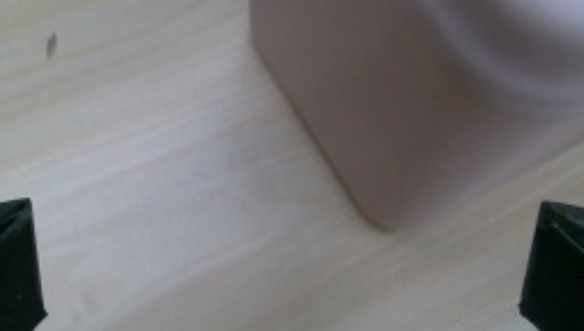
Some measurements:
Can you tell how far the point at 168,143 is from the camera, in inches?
Approx. 10.1 in
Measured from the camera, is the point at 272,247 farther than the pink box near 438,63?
Yes
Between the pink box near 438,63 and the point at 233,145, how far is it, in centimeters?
Approx. 13.3 cm
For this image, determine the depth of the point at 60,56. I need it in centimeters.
Approx. 27.1 cm
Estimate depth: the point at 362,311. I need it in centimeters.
Approx. 23.1 cm
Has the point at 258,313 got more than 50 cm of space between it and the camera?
No
